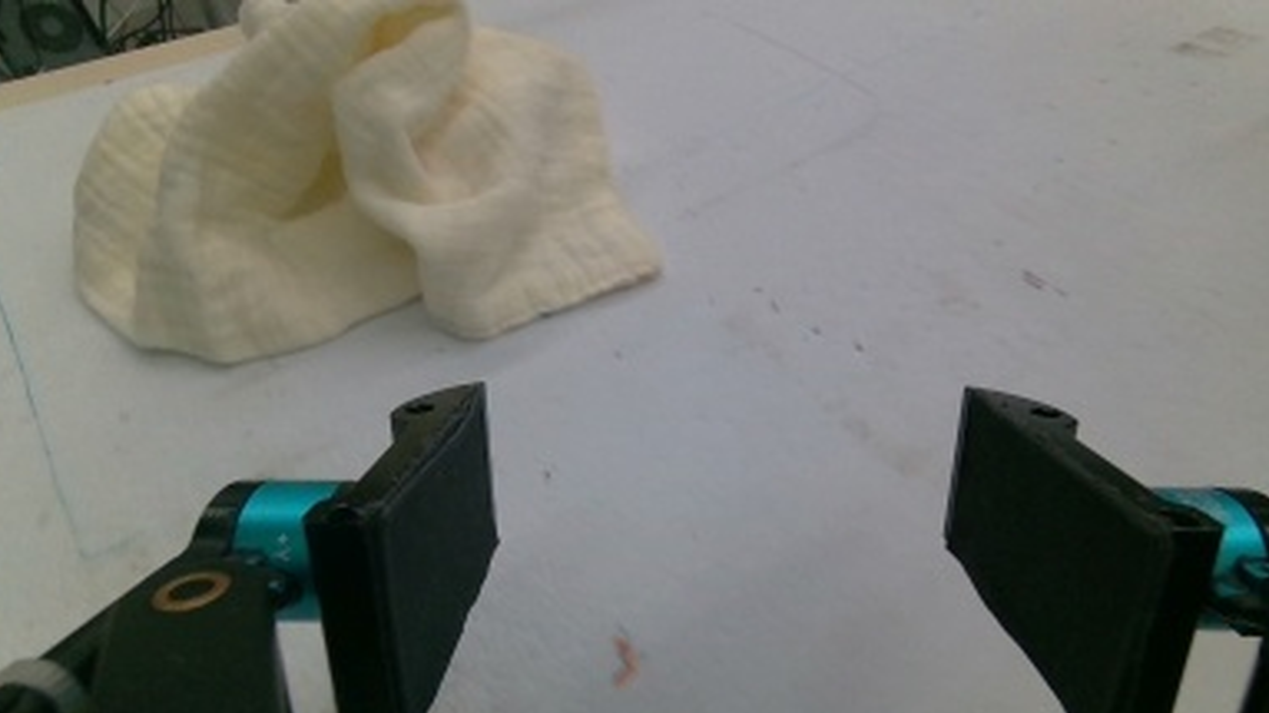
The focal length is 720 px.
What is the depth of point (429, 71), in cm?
21.2
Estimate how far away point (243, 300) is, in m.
0.216
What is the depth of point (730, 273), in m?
0.249
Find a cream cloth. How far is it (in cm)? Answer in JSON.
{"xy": [376, 174], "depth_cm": 21.1}
